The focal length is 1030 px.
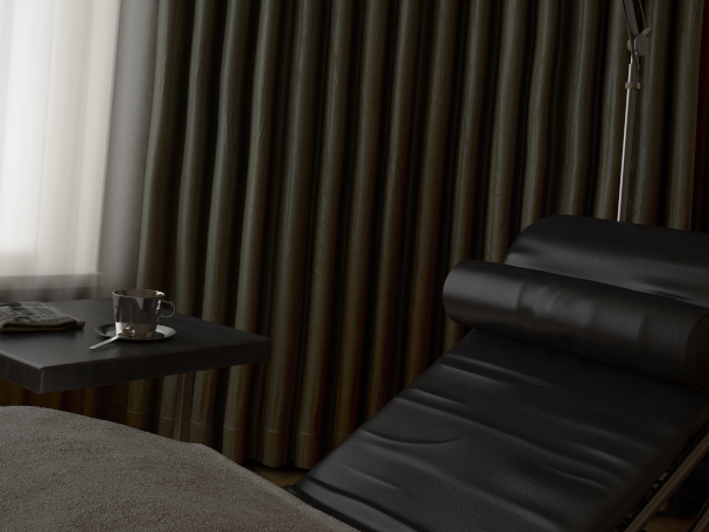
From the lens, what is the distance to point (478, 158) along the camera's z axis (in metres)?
2.85

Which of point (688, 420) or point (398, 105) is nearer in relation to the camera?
point (688, 420)

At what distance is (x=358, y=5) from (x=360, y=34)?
82 millimetres

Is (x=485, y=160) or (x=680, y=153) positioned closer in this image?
(x=680, y=153)

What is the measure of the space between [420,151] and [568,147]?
41 cm

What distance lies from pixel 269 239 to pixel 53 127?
0.66 meters

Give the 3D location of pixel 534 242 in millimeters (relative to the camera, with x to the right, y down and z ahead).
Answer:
(364, -49, 2081)

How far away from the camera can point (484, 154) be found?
114 inches

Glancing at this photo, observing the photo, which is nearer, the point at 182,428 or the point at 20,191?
the point at 182,428

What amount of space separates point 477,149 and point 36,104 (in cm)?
120

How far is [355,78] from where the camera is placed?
113 inches

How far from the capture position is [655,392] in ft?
5.63

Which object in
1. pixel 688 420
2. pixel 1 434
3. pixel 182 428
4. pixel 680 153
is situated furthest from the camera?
pixel 680 153

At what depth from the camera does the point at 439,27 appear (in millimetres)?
2781

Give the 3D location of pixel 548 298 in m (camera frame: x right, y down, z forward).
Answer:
(0.34, 0.06, 1.82)

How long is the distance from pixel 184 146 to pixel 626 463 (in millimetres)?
1683

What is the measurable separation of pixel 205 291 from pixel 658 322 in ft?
5.04

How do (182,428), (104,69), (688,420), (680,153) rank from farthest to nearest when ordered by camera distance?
1. (104,69)
2. (680,153)
3. (182,428)
4. (688,420)

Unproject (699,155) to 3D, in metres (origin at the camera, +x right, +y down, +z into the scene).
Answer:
(0.99, -0.31, 2.91)

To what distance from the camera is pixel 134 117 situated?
294 cm

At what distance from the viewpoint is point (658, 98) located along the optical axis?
2.69m

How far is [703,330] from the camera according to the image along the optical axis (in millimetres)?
1617

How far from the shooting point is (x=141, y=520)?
3.70 feet
